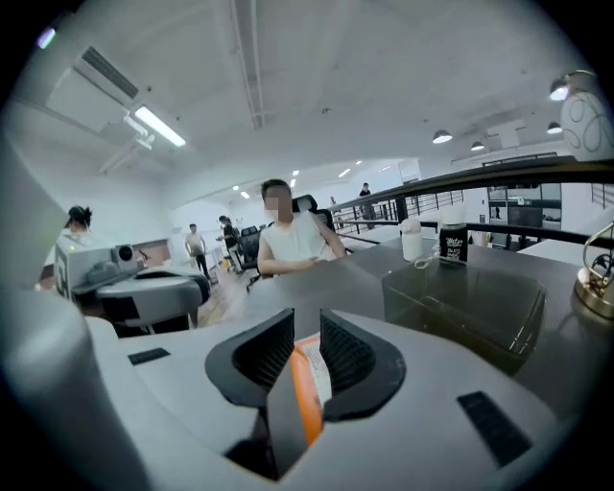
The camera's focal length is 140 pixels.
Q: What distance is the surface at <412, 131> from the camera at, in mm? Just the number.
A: 3212
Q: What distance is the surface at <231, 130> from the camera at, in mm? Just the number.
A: 2666
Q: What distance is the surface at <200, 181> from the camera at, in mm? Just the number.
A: 2908
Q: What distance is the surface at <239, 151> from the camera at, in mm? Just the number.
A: 2880
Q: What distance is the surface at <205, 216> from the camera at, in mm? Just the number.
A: 4207
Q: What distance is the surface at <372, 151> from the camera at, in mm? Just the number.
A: 3350
